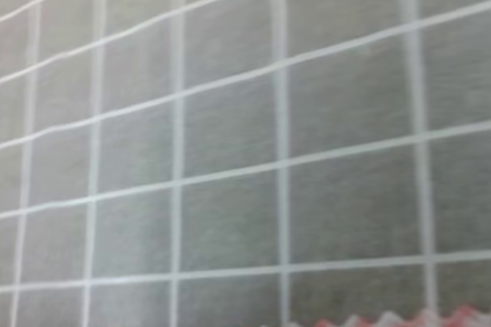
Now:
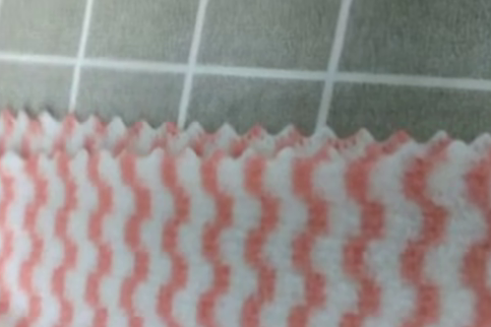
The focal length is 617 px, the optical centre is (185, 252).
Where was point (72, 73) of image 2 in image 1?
[169, 288]
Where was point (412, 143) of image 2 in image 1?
out of view
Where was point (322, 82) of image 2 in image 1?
[422, 265]
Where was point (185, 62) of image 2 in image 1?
[278, 263]
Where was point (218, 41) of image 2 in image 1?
[306, 240]
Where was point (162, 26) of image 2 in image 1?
[249, 235]
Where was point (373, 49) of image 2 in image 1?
[466, 228]
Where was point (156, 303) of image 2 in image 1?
out of view
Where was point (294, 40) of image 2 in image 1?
[382, 230]
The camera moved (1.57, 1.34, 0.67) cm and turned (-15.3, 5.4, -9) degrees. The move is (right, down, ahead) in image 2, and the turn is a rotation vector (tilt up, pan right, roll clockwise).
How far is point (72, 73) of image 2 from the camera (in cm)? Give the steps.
Same point in image 1: (169, 288)
Lens distortion: small
Corrected for the turn = (169, 288) rotated by (15.3, -5.4, 9) degrees = (117, 114)
Disparity in x = 117 - 72 = 45 px
Pixels from centre = 117 - 185 = -68 px
Depth = (focal length * move right - pixels from centre * move ahead) / disparity = (617 * 1.57 - (-68) * 0.67) / 45 = (968.69 - (-45.56)) / 45 = 1014.25 / 45 = 22.5 cm
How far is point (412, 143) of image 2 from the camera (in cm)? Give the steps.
Same point in image 1: out of view, so can't triangulate
Estimated depth ~ 17.1 cm
